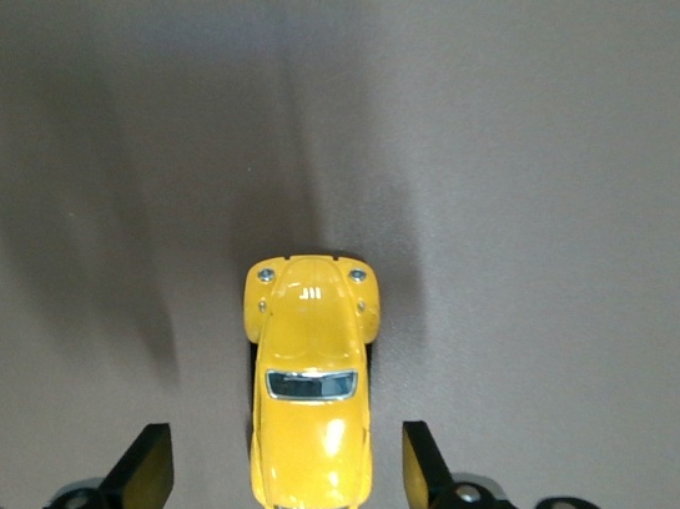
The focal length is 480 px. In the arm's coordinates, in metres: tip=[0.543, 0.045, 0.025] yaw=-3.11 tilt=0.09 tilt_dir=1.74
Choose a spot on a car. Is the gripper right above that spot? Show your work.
Car: pixel (307, 391)
Where the gripper would land: (288, 435)
Error right in the picture ≈ 0.007 m
Error up in the picture ≈ 0.023 m
Picture right, in the arm's axes = (cos(yaw), sin(yaw)) = (cos(-3.11), sin(-3.11)) = (-1.000, -0.032)
Picture up, in the arm's axes = (-sin(yaw), cos(yaw)) = (0.032, -1.000)
Move = error right × picture right + error up × picture up = 0.007 × (-1.000, -0.032) + 0.023 × (0.032, -1.000) = (-0.006, -0.023) m
Target = tip + move = (0.543, 0.045) + (-0.006, -0.023) = (0.537, 0.022) m
Length of the move = √((-0.006)² + (-0.023)²) = 0.024 m
Lined up (within 0.02 m)? 0.024 ≥ 0.02, so no
